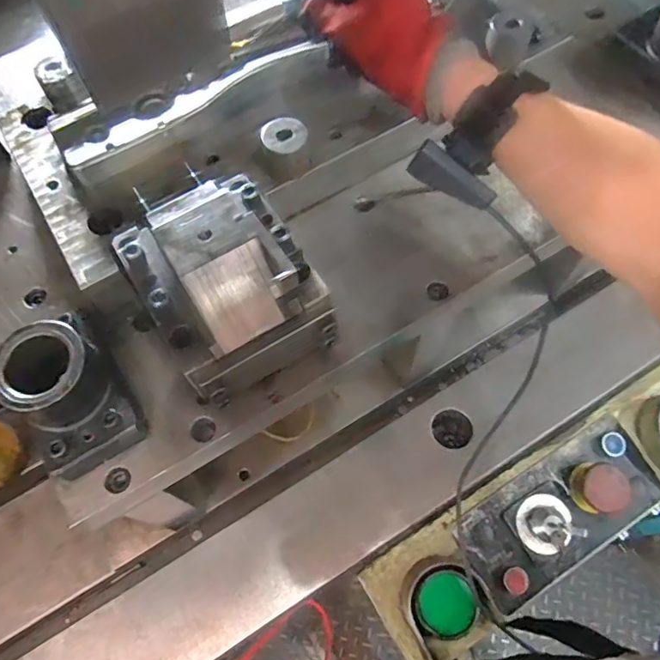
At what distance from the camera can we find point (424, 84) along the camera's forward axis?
0.381 m

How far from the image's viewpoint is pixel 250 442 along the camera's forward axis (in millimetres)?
604

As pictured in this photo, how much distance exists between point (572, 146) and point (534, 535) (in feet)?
1.505

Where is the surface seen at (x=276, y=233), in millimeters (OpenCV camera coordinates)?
(-42, -75, 411)

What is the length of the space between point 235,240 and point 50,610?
50.4 cm

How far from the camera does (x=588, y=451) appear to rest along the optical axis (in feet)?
2.138

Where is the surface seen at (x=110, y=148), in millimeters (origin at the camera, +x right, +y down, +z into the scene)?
(-199, -162, 471)

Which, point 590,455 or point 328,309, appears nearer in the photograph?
point 328,309

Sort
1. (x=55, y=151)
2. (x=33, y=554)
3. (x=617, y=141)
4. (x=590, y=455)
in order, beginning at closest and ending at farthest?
(x=617, y=141)
(x=55, y=151)
(x=33, y=554)
(x=590, y=455)

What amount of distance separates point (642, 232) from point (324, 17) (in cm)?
26.4

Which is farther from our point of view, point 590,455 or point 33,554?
point 590,455

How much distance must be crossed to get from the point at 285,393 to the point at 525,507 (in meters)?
0.368

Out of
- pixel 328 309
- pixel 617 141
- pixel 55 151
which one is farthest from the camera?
pixel 55 151

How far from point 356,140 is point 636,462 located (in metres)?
0.525

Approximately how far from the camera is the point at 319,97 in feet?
1.748

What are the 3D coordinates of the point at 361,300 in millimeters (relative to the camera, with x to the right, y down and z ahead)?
(31, -28, 526)

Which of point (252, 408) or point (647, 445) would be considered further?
point (647, 445)

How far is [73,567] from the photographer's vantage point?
0.586m

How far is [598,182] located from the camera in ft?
1.151

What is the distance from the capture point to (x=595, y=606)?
74.5cm

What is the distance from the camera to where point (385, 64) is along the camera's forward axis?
382 millimetres

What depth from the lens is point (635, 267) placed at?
1.150 ft

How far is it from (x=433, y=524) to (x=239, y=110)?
50.2 cm
